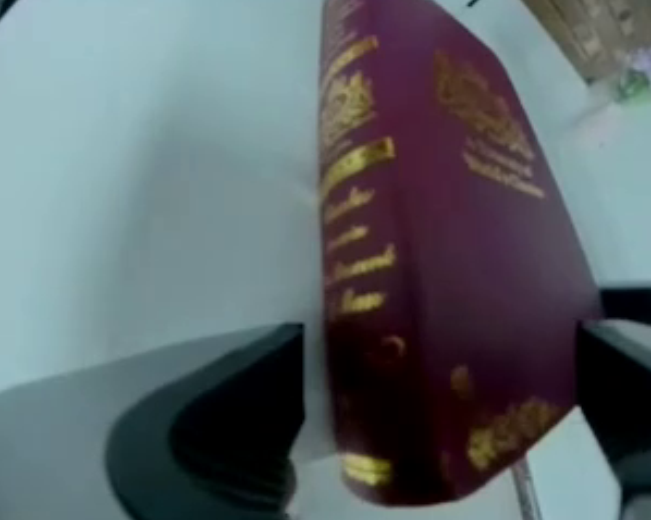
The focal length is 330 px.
Prompt: what depth is the spot at pixel (x=279, y=22) at
1. 164 mm
2. 102 mm
Response: 1

Prompt: Looking at this photo, what's the depth of the spot at pixel (x=162, y=240)?
1. 414 mm
2. 114 mm
3. 218 mm
4. 788 mm
Response: 2

Prompt: Estimate how far from the lens the spot at pixel (x=473, y=22) is.
1. 55 mm
2. 211 mm
3. 108 mm
4. 415 mm
Response: 4

